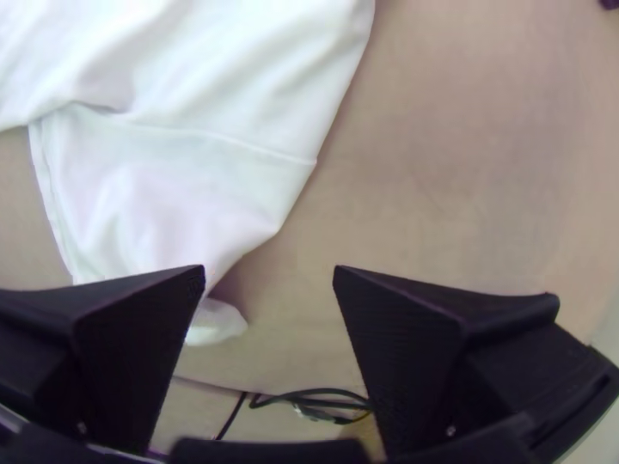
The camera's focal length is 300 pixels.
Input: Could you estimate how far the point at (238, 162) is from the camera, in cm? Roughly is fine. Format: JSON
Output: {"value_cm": 15}
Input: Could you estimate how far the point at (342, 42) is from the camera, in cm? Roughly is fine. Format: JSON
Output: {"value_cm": 12}
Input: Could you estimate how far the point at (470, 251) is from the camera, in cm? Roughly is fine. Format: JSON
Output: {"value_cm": 19}
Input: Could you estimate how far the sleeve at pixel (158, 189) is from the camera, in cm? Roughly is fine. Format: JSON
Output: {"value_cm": 15}
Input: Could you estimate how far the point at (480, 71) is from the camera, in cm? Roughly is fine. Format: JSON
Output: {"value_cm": 13}
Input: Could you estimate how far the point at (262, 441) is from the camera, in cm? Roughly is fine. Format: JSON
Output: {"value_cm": 32}
